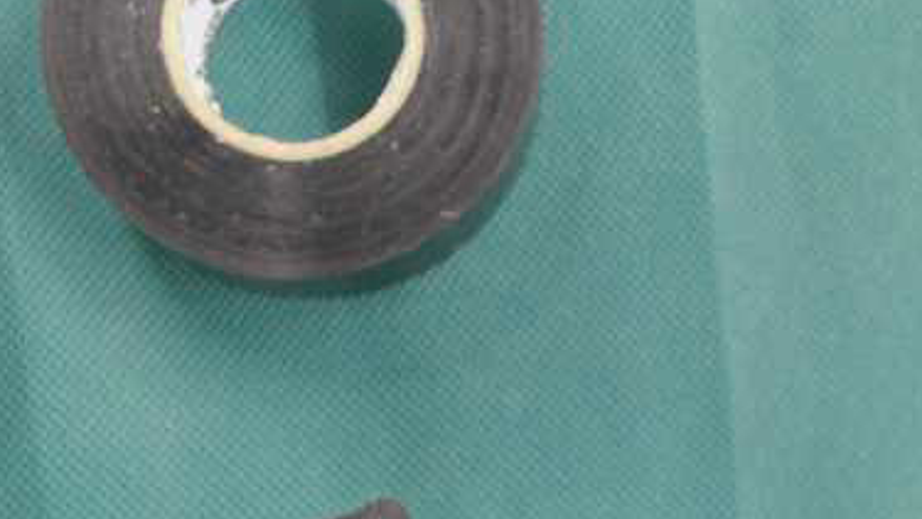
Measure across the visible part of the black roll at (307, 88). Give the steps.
Physical size ≈ 6.8 cm
Endpoints: (50, 88), (537, 88)
Size in the image = 537 - 50 = 487 px
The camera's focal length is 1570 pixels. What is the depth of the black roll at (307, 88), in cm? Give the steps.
Depth = focal length * physical size / size in the image = 1570 * 6.8 / 487 = 21.9 cm
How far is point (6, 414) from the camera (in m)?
0.232
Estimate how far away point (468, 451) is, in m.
0.238
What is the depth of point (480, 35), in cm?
22.2
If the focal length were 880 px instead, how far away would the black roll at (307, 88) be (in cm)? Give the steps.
Depth = focal length * physical size / size in the image = 880 * 6.8 / 487 = 12.3 cm
